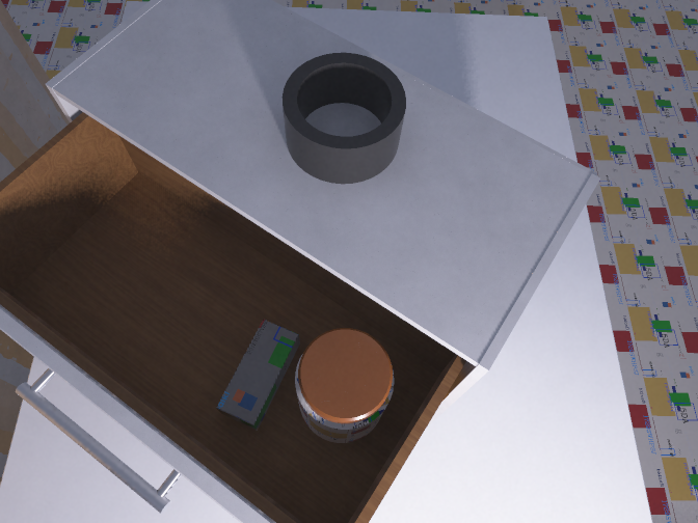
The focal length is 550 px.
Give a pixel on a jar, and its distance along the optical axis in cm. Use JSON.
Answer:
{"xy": [344, 384], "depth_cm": 43.0}

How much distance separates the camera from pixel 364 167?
443 mm

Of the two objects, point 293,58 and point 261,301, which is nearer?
point 293,58

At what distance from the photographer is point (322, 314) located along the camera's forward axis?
0.571m

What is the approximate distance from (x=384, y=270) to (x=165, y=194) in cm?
32.1

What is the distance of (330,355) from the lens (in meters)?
0.439

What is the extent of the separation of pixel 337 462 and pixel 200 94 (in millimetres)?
360

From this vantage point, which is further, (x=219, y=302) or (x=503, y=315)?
(x=219, y=302)

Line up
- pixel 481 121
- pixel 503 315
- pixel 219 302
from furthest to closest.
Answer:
pixel 219 302 → pixel 481 121 → pixel 503 315

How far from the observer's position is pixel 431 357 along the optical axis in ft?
1.747

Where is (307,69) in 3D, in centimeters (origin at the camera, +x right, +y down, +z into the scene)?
(-3.4, -15.8, 44.9)

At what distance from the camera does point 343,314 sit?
0.572m

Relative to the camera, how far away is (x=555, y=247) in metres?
0.441

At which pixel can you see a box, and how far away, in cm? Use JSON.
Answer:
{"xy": [259, 375], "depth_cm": 50.9}

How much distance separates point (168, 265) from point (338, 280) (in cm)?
19.5

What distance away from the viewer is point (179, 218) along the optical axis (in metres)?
0.613

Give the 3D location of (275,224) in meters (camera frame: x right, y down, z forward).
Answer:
(-0.059, -0.030, 0.440)

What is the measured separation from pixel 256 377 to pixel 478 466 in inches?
12.91

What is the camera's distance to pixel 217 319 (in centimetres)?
56.4
